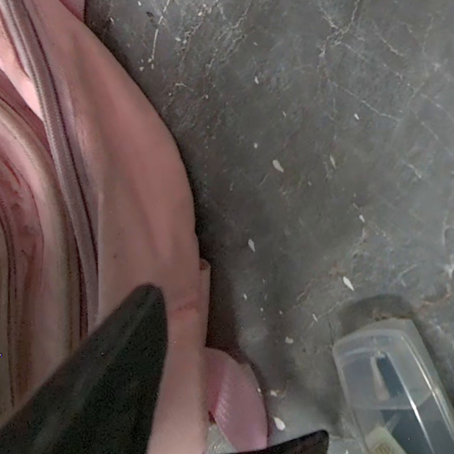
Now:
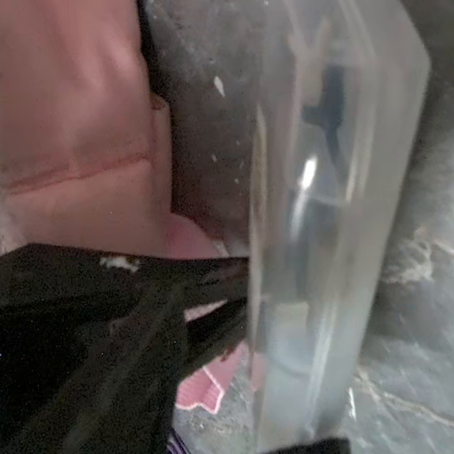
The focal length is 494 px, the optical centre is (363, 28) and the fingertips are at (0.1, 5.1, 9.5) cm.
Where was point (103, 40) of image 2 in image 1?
[174, 226]
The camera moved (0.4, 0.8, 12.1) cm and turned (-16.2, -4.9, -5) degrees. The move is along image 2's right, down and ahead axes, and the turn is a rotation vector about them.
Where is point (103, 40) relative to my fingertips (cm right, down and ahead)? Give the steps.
Match in image 1: (174, 226)
Lens distortion: small
With the camera's turn undone = (174, 226) rotated by (16.2, 4.9, 5) degrees = (222, 60)
Disparity in x = 222 - 103 = 119 px
Pixels from centre = 222 - 363 = -141 px
Depth = (focal length × move right - pixels from centre × move ahead) / disparity = (494 × 0.4 - (-141) × 12.1) / 119 = (197.6 - (-1706.1)) / 119 = 1903.7 / 119 = 16.0 cm
Right of the camera = (x - centre x) × depth / focal length = (103 - 363) × 16.0 / 494 = -8.4 cm
Down from the camera = (y - centre y) × depth / focal length = (40 - 28) × 16.0 / 494 = 0.4 cm
From the fingertips = (right, down, depth) - fingertips = (-8.4, 0.4, 16.0) - (0.1, 5.1, 9.5) = (-8.5, -4.7, 6.5) cm
If I closed now, would that point be between the fingertips? no
